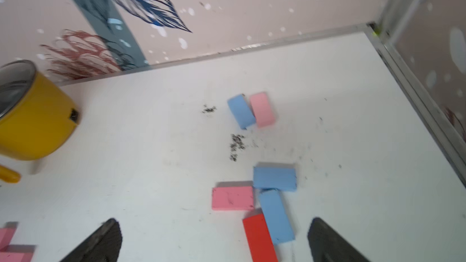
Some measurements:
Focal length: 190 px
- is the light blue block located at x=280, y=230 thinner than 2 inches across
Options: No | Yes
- Yes
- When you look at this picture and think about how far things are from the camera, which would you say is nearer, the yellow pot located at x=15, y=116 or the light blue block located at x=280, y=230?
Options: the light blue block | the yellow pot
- the light blue block
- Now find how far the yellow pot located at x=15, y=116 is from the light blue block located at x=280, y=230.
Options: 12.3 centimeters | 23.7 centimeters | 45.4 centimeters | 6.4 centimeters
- 45.4 centimeters
